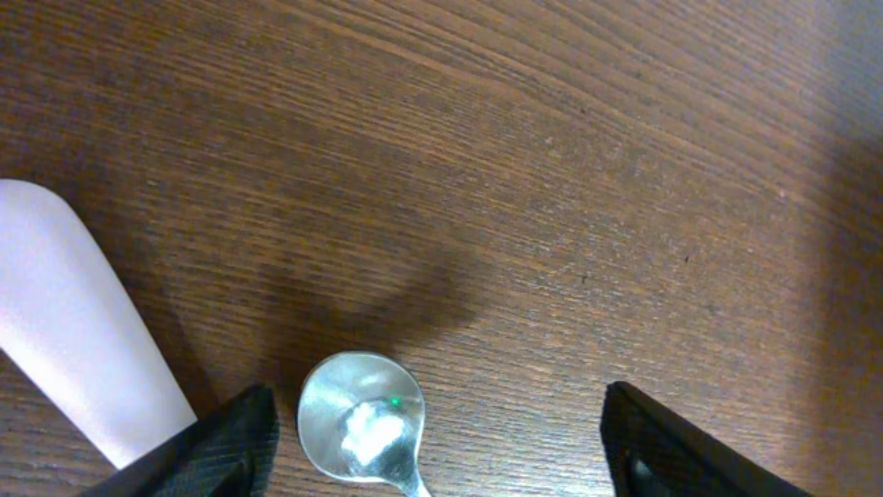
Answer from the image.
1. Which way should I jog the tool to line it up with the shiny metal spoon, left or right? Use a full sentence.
The shiny metal spoon lies to the gripper's left.
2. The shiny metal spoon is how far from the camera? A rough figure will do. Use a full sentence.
Relative to the camera, the shiny metal spoon sits at a depth of 0.09 m.
